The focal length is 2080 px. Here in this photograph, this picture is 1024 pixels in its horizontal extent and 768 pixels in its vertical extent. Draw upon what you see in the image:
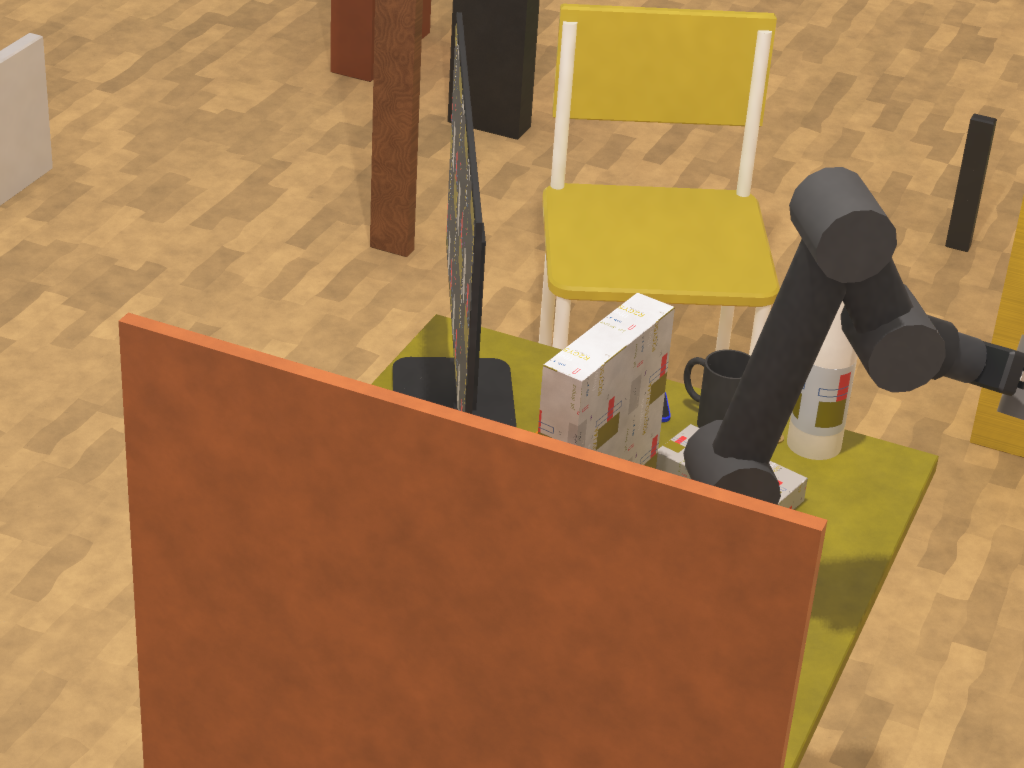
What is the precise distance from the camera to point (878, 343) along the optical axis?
235.5 cm

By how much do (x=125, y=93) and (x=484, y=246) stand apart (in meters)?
2.957

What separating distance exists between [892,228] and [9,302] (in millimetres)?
2772

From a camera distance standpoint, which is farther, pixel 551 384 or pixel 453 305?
pixel 453 305

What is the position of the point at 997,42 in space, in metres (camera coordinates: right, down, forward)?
(1.423, -1.001, 6.087)

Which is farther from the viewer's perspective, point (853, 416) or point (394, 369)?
point (853, 416)

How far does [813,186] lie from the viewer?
7.623 ft

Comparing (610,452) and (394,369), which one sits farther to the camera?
(394,369)

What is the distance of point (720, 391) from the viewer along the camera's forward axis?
2854 mm

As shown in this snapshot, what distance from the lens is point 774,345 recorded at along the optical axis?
2376mm

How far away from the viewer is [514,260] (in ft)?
15.984

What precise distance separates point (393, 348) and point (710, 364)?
1.717 metres

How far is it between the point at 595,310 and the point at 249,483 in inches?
97.18

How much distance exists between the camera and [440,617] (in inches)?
89.88

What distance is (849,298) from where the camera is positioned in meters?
2.354

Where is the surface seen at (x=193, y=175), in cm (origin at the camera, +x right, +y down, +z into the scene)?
(-78.7, -51.5, 512.9)

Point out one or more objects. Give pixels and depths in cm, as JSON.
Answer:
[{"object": "monitor", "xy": [463, 284], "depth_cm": 264.9}]

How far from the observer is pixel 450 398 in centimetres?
292.5
